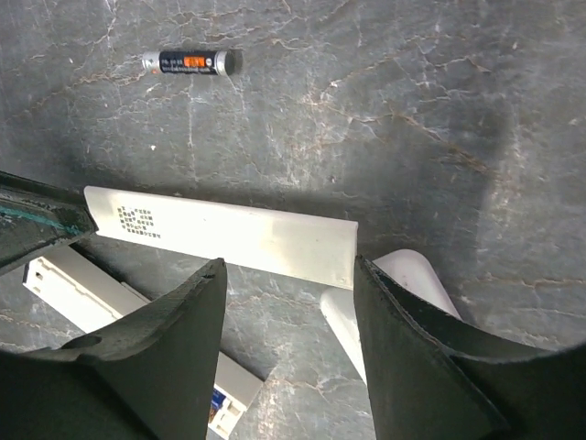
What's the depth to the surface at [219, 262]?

5.5 in

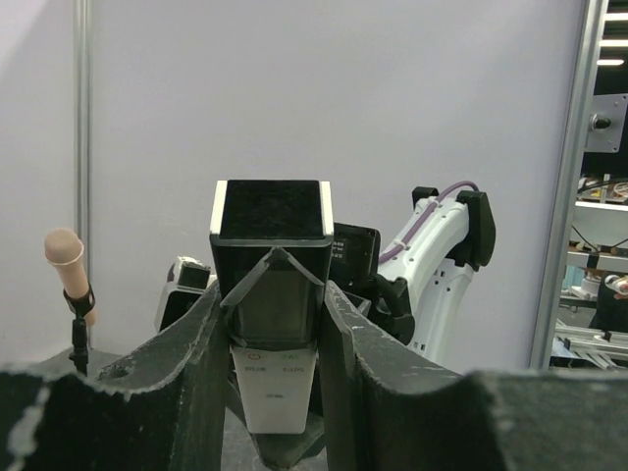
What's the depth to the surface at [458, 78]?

32.3 in

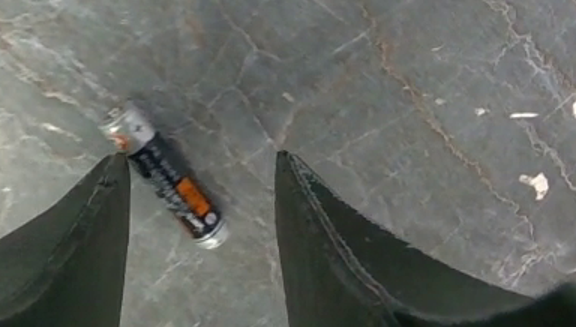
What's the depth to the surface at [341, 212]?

4.3 in

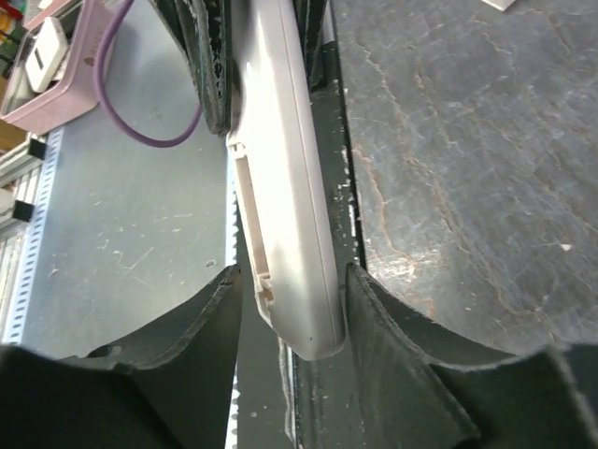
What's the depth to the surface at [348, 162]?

13.2 in

